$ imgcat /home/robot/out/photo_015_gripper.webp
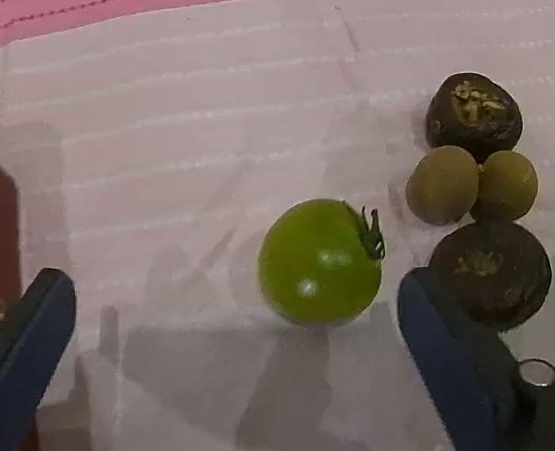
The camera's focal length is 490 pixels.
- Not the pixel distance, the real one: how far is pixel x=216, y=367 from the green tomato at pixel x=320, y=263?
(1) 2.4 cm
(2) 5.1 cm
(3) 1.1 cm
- (2)
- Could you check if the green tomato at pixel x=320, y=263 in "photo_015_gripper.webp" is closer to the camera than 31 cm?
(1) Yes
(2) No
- (1)
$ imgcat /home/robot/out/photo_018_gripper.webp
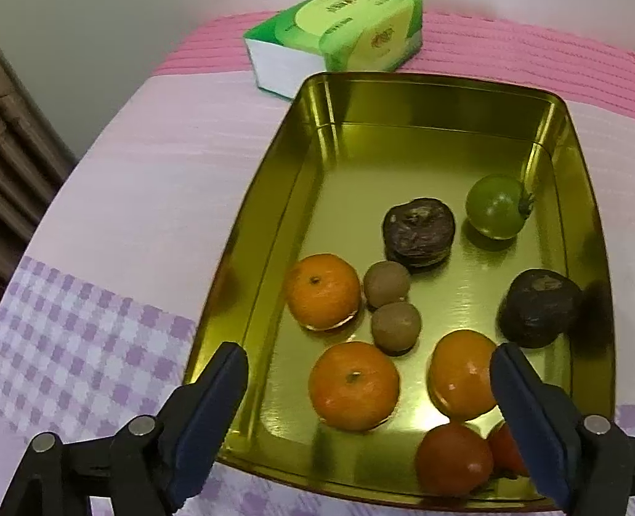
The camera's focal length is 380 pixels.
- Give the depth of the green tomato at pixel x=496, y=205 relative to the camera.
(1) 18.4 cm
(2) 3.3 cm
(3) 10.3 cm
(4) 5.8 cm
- (1)
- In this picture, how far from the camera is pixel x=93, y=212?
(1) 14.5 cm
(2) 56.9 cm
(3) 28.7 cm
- (3)
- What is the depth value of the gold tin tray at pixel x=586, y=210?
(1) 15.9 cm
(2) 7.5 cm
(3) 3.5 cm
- (1)
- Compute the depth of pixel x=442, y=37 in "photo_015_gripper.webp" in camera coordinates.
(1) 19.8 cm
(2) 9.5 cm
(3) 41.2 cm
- (1)
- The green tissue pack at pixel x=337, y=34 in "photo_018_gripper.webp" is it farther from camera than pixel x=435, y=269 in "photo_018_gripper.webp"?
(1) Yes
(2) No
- (1)
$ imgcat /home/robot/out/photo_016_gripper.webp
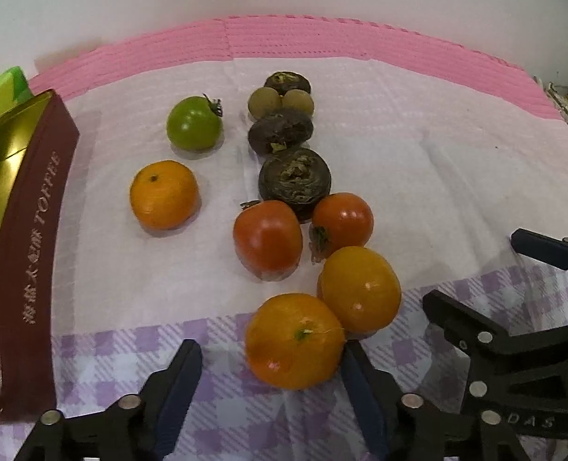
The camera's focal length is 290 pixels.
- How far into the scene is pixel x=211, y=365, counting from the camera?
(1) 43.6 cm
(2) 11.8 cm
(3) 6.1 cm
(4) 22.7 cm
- (2)
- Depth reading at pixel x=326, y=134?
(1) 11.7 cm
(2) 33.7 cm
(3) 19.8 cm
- (3)
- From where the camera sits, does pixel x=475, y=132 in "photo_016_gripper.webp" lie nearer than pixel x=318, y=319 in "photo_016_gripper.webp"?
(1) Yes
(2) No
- (2)
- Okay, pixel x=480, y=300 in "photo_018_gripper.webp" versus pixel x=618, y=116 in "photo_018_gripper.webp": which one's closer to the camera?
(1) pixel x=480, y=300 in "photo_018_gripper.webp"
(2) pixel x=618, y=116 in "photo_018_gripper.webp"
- (1)
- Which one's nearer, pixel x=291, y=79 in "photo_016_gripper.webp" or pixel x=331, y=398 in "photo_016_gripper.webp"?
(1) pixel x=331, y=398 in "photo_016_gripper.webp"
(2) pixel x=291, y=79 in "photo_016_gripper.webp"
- (1)
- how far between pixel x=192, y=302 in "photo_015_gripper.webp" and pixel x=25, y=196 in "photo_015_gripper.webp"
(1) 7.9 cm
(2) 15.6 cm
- (1)
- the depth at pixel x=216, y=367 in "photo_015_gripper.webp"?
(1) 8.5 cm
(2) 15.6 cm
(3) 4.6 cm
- (2)
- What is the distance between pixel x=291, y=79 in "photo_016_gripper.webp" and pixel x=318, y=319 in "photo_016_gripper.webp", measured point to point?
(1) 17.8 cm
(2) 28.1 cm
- (1)
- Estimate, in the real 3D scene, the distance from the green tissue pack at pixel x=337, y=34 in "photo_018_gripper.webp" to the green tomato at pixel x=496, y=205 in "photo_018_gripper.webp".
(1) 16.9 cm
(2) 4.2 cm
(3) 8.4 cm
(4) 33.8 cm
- (1)
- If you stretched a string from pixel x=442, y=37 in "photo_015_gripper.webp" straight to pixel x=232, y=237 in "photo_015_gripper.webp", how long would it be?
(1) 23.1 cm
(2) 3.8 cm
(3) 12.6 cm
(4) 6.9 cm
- (3)
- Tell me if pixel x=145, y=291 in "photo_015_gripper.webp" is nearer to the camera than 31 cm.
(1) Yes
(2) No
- (1)
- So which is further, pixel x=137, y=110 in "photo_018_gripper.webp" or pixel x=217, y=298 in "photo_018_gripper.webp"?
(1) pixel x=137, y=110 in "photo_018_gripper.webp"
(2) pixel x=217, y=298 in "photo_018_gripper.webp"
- (1)
